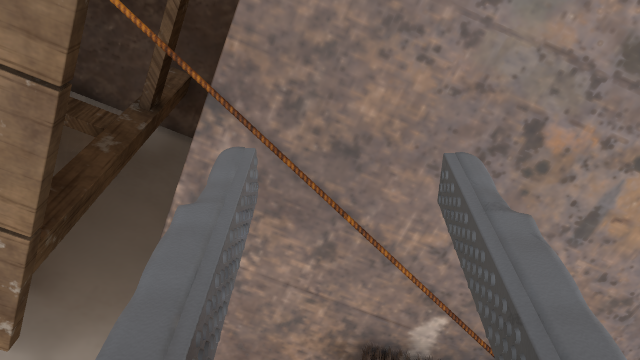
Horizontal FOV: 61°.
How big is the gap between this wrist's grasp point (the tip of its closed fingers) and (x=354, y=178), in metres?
0.206

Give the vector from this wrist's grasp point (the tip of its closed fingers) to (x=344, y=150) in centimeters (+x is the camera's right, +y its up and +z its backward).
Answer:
(0.8, 1.8, -19.6)

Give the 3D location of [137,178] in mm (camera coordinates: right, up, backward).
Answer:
(-371, 3, -1100)

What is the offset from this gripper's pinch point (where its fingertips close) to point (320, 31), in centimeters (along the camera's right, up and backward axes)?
(-0.9, 8.9, -16.1)

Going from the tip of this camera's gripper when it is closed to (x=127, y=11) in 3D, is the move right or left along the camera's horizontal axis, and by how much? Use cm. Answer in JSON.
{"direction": "left", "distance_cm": 12.4}

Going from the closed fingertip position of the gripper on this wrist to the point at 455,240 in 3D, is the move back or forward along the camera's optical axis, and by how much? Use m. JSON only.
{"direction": "back", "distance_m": 0.025}

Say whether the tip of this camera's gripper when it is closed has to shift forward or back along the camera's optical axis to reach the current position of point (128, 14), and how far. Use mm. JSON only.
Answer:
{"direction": "forward", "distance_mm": 158}

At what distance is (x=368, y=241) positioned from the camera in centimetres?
39.6

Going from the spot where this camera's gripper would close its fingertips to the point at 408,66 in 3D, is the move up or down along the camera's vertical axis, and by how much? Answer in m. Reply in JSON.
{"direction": "up", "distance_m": 0.069}

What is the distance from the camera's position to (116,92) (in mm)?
1292

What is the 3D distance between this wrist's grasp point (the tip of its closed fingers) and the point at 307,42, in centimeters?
18.5

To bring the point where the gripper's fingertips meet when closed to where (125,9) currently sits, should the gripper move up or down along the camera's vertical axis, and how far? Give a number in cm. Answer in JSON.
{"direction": "up", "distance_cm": 10.1}

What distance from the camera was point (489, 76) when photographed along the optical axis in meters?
0.337

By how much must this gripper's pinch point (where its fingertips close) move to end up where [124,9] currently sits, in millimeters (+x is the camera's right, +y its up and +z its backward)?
(-126, 101, -157)

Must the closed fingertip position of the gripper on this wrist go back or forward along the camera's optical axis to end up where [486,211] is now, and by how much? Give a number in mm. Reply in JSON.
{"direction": "back", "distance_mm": 39}

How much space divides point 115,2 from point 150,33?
0.026m

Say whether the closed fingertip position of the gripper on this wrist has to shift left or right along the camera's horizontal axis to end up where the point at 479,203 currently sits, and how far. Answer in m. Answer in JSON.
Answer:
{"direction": "right", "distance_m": 0.031}

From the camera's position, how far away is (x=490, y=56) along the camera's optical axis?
331mm
